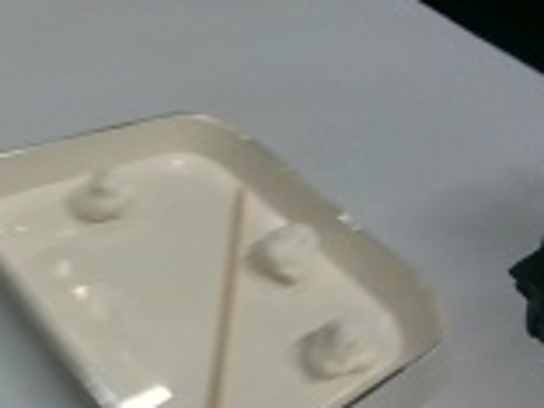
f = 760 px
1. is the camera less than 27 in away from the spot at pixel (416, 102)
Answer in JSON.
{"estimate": true}
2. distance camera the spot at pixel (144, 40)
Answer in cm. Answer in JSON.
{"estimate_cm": 43.7}
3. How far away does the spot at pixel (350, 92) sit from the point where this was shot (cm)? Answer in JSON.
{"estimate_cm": 47.7}
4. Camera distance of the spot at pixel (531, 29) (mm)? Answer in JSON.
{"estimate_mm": 1009}
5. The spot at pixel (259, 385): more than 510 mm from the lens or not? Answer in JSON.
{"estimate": false}
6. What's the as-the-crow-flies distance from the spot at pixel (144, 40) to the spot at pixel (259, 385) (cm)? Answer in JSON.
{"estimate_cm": 24.0}
